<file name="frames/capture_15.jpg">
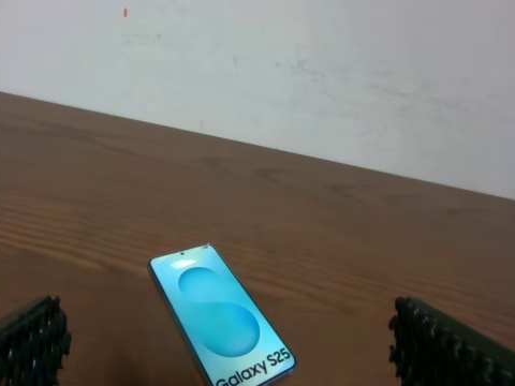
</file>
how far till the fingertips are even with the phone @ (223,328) 12.9 centimeters
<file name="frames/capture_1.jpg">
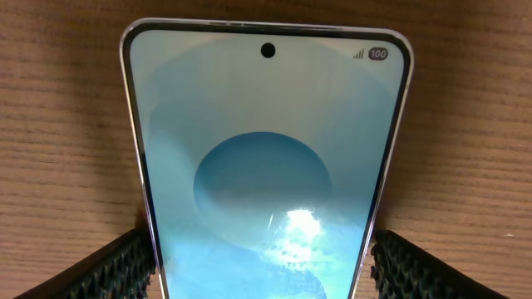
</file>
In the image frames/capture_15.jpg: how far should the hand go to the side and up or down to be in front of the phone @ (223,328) left by 0.9 centimeters, then down by 14.4 centimeters
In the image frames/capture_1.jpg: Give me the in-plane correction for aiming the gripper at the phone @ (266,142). right by 0.0 centimeters, then up by 4.1 centimeters
